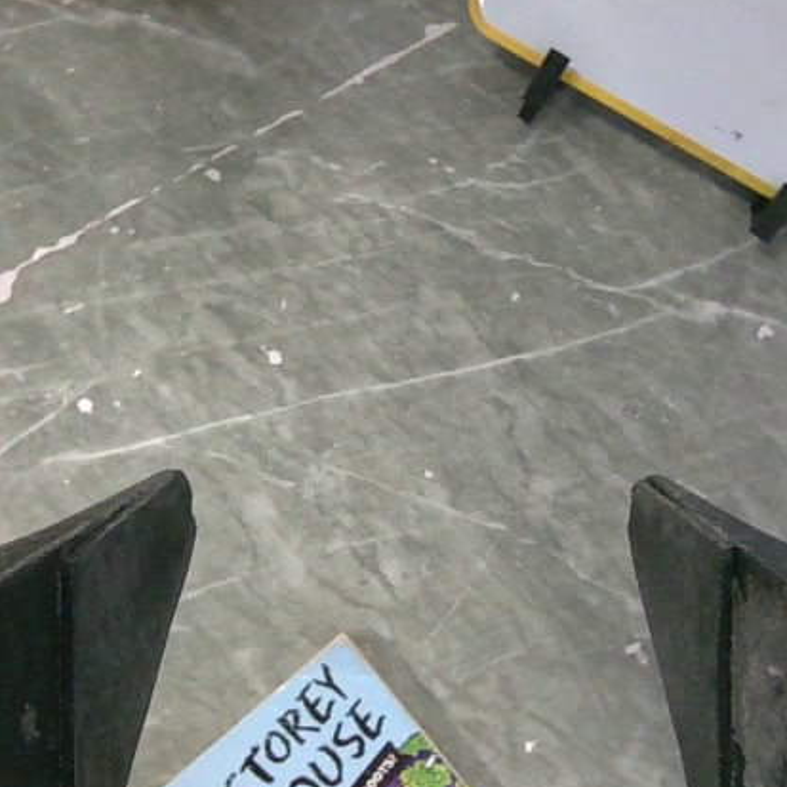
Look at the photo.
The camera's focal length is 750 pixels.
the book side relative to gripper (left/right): left
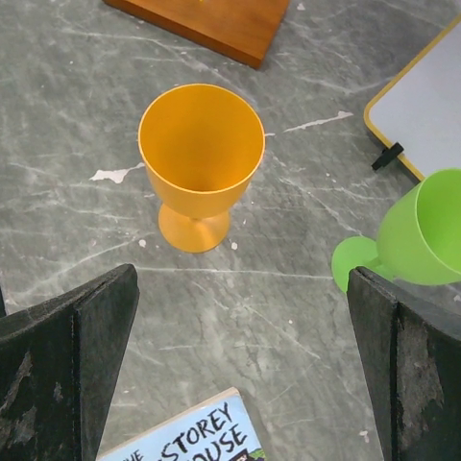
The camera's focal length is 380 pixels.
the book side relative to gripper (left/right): left
